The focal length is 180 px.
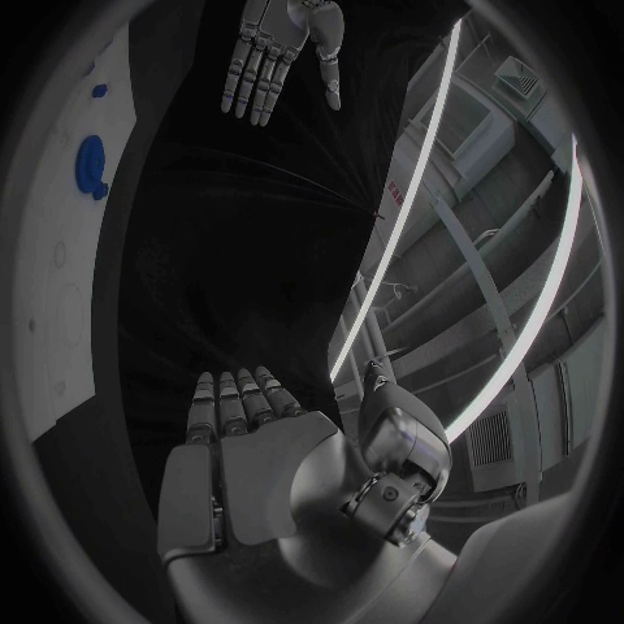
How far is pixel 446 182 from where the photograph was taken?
1537 mm

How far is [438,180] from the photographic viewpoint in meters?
1.601
